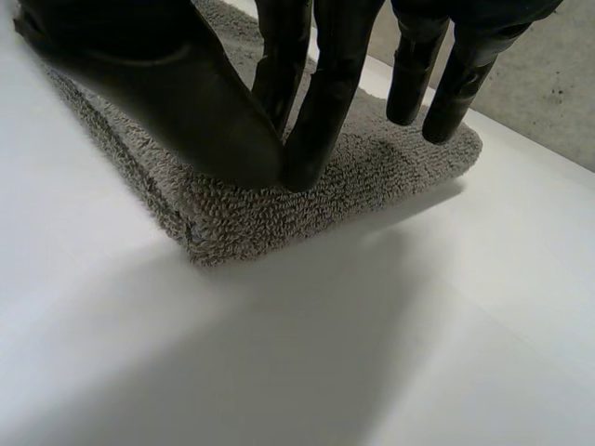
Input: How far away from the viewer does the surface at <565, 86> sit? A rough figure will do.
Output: 55 cm
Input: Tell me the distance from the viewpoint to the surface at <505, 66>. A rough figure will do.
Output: 59 cm
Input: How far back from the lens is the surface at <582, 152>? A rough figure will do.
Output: 56 cm
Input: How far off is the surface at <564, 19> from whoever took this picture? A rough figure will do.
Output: 53 cm
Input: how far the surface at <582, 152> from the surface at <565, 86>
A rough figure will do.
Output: 10 cm
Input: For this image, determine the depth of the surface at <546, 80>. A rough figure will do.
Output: 56 cm
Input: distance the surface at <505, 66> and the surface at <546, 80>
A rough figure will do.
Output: 6 cm
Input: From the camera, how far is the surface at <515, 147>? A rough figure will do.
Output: 49 cm
